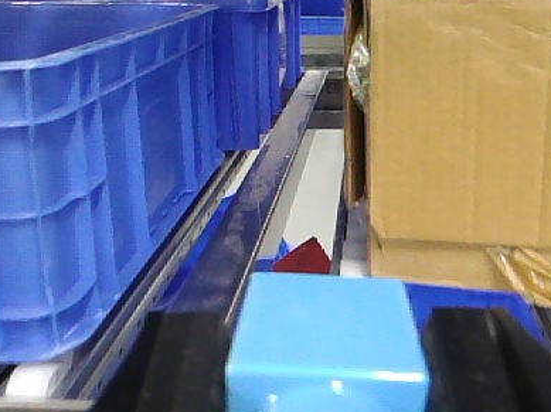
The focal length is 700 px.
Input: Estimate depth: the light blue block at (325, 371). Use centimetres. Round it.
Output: 10 centimetres
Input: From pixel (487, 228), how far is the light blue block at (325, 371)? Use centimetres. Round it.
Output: 35 centimetres
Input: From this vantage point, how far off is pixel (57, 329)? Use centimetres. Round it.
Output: 39 centimetres
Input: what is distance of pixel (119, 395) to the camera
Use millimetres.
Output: 94 millimetres
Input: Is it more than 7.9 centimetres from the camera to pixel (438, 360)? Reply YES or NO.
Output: YES
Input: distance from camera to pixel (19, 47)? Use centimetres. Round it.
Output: 77 centimetres
